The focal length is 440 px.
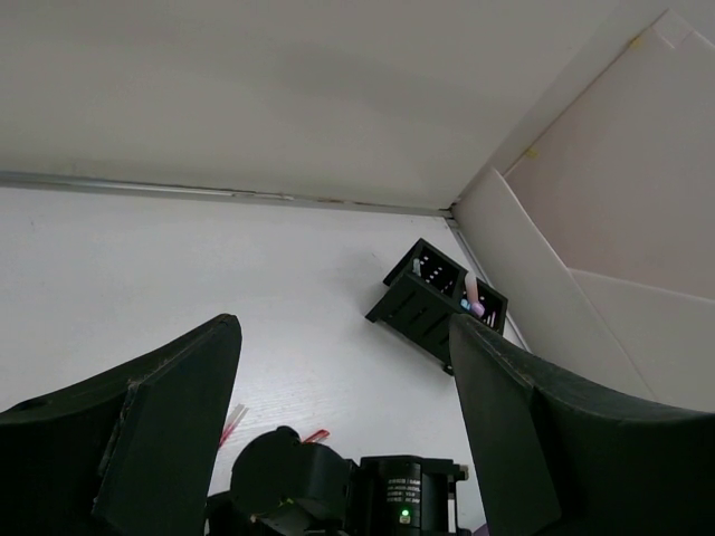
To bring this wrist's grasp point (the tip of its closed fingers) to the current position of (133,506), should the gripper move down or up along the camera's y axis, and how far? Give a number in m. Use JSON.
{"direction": "down", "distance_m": 0.027}

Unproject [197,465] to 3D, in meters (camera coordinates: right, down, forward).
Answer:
(-0.041, 0.048, 0.110)

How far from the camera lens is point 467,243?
106.7 cm

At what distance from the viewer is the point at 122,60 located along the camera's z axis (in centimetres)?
53.7

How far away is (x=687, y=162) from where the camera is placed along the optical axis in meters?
0.740

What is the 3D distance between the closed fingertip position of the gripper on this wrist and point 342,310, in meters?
0.587

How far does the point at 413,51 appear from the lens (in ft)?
2.254

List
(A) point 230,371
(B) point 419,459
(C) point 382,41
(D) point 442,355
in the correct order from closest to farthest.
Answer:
(A) point 230,371
(B) point 419,459
(C) point 382,41
(D) point 442,355

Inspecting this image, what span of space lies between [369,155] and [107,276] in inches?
19.75

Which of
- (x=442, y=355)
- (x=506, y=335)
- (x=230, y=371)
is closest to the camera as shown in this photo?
(x=230, y=371)

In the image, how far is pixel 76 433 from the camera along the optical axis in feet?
0.208

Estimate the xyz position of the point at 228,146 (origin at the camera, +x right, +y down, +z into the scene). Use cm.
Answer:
(-21.5, -20.7, 70.6)

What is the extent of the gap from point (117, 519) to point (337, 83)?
2.291 ft

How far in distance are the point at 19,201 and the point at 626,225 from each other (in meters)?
0.976

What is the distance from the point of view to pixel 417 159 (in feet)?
2.988

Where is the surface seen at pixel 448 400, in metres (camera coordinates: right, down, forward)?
(0.147, 0.211, 0.730)

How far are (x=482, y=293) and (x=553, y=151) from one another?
16.61 inches

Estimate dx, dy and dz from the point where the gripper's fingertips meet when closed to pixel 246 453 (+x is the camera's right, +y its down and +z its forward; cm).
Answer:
(-7.6, 11.3, 16.2)

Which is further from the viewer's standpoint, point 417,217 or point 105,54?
point 417,217

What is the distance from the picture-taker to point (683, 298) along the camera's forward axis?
0.730 m

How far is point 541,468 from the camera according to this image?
0.248 feet

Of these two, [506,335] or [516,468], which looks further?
[506,335]

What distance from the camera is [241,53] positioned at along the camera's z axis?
0.586 metres

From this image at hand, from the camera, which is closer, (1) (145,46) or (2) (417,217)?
(1) (145,46)

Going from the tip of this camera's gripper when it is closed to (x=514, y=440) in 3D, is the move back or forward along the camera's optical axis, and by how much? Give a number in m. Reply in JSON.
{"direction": "back", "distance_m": 0.061}

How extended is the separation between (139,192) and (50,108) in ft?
0.527

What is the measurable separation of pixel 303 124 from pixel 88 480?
2.358ft
